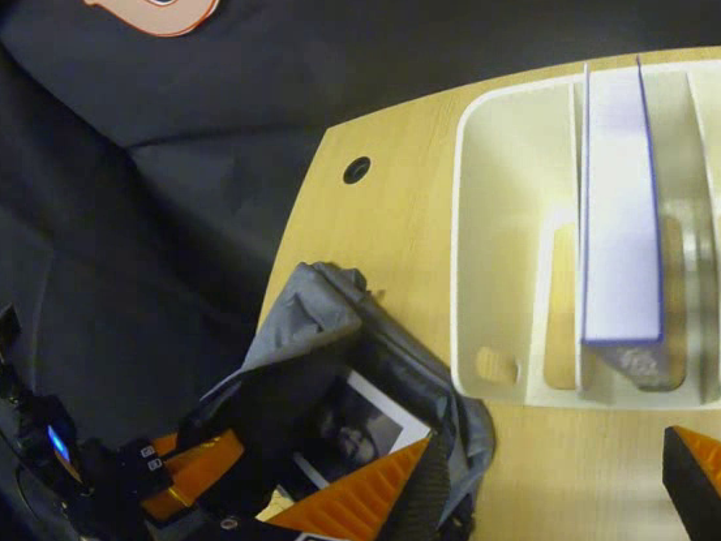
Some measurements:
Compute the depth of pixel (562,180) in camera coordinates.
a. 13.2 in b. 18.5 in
a.
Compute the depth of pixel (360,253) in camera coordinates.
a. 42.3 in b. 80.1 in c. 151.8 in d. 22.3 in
d.
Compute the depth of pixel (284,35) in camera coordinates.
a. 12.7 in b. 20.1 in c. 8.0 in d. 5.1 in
b.
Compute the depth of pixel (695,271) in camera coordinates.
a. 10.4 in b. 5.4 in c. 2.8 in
a.
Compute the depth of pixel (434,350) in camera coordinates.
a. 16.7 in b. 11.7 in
a.
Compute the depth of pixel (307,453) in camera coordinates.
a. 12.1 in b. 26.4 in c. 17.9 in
c.
